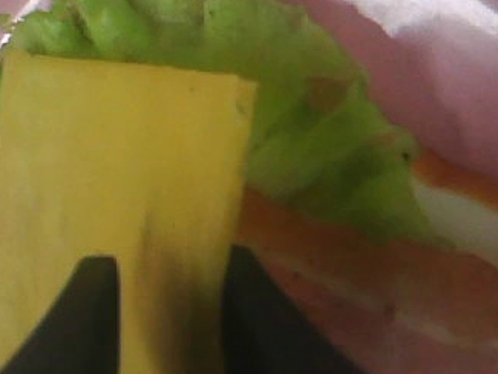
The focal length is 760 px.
the cheese at pixel <106, 167> gripper-relative location (centimetres)	1 left; 1 up; 2 forward
